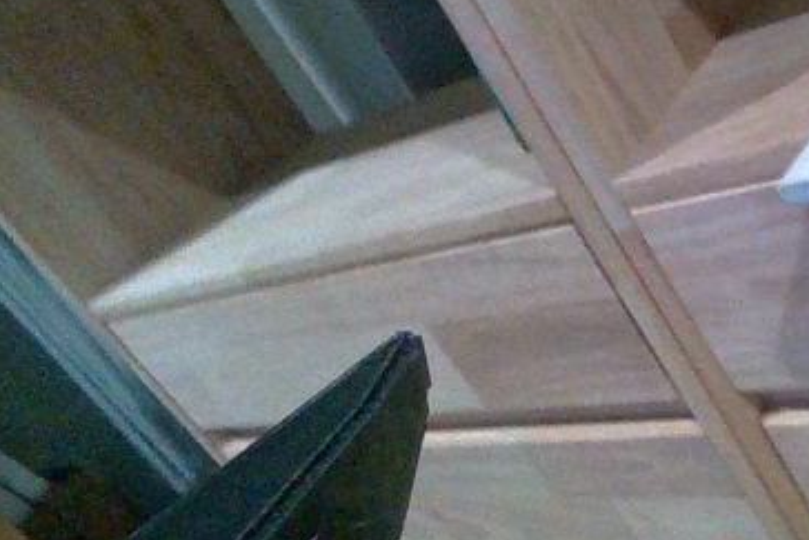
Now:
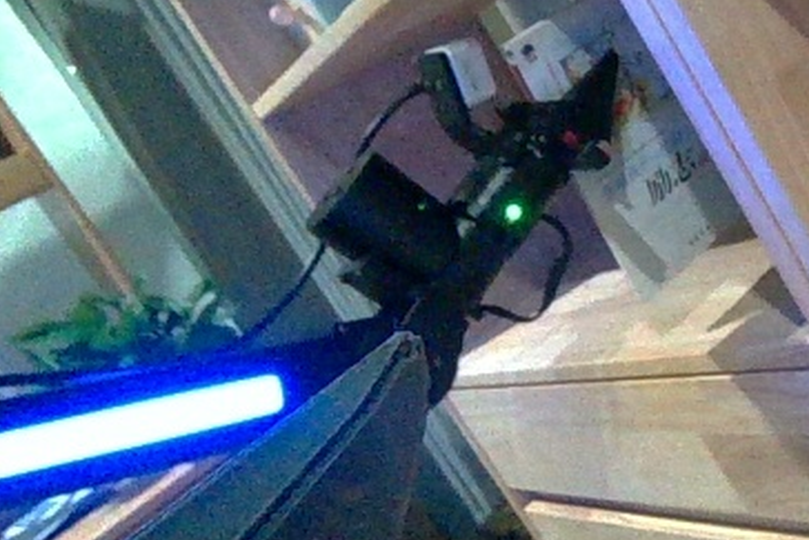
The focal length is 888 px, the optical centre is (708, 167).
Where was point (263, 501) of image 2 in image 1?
on the gripper
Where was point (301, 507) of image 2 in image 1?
on the gripper
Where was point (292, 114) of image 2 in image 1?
out of view
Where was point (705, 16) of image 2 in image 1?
out of view
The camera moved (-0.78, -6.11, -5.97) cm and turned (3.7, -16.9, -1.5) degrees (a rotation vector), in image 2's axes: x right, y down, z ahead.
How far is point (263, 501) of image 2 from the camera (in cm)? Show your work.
In image 1: it moves with the camera, so can't triangulate
Depth by eye ≈ 7.1 cm
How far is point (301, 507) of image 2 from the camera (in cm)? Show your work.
In image 1: it moves with the camera, so can't triangulate
Depth by eye ≈ 7.3 cm
